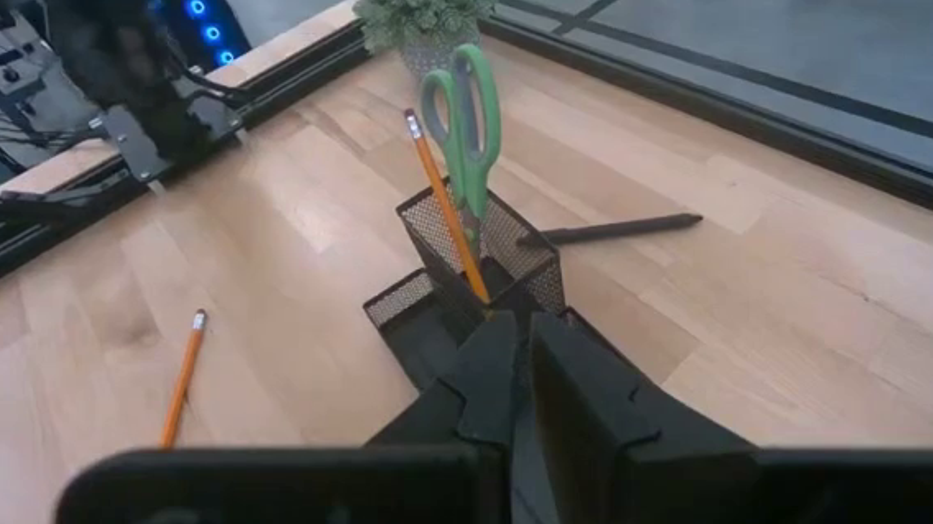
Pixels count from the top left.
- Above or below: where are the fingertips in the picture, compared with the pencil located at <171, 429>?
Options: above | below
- above
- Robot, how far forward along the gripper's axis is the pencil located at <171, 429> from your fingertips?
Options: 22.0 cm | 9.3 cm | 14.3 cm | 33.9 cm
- 22.0 cm
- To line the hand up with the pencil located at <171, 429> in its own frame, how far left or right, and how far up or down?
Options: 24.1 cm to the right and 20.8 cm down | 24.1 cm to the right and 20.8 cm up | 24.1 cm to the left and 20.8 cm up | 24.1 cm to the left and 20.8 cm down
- 24.1 cm to the left and 20.8 cm down
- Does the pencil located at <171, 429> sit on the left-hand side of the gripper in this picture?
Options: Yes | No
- Yes
